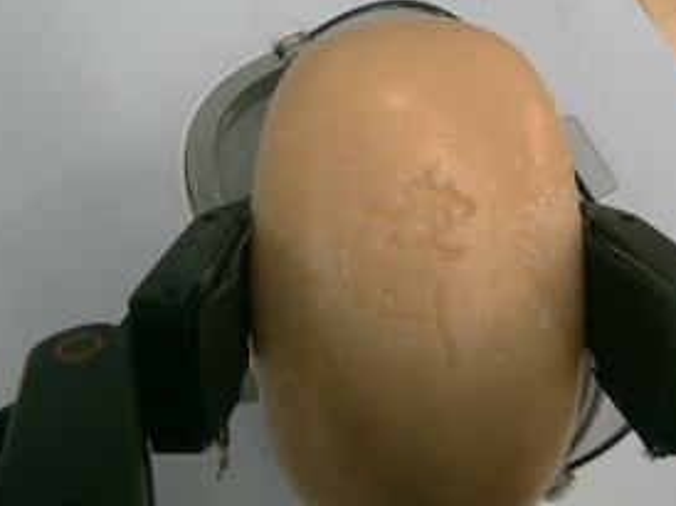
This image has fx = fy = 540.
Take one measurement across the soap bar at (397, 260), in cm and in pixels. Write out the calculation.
True span ≈ 4.9 cm
Edges: (252, 260), (581, 260)
Apparent span = 581 − 252 = 329 px
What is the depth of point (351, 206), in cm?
7.3
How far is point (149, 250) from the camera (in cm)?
16.9
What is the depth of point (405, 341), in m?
0.071
